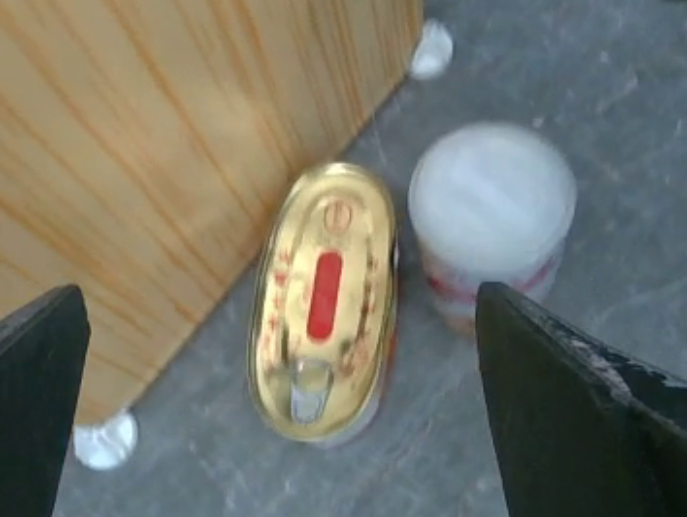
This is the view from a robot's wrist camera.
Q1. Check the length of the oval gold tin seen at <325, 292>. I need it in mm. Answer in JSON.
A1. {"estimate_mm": 147}

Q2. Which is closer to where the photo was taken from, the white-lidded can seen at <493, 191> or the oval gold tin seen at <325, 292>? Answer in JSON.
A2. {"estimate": "white-lidded can"}

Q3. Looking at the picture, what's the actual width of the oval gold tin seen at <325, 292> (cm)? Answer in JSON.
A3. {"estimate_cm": 7.3}

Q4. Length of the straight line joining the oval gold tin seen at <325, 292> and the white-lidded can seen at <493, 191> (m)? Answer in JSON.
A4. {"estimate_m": 0.120}

